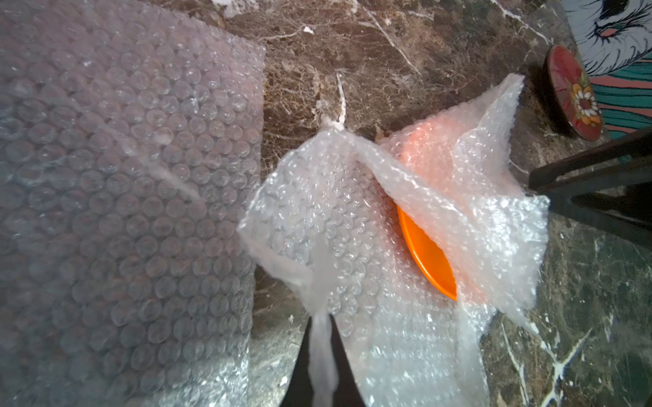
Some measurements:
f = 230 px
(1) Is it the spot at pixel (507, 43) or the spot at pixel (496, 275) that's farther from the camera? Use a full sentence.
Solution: Comparing the spot at pixel (507, 43) with the spot at pixel (496, 275), the object at greater depth is the spot at pixel (507, 43).
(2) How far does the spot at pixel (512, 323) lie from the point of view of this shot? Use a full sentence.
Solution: The scene depth at the spot at pixel (512, 323) is 9.0 in.
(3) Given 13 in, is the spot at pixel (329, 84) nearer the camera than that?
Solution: yes
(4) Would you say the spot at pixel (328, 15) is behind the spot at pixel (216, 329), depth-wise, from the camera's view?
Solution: yes
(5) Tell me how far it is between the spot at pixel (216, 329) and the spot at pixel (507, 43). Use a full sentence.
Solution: From the spot at pixel (216, 329) to the spot at pixel (507, 43) it is 19.9 in.
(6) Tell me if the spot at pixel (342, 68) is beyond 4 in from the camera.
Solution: yes
